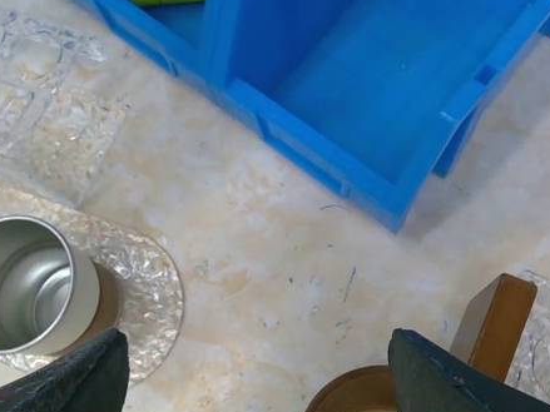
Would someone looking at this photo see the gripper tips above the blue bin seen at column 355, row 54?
No.
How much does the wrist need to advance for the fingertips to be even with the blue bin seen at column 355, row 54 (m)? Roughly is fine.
About 0.30 m.
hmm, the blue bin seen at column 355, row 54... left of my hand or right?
Right.
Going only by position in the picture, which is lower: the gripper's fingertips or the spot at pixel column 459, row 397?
The spot at pixel column 459, row 397.
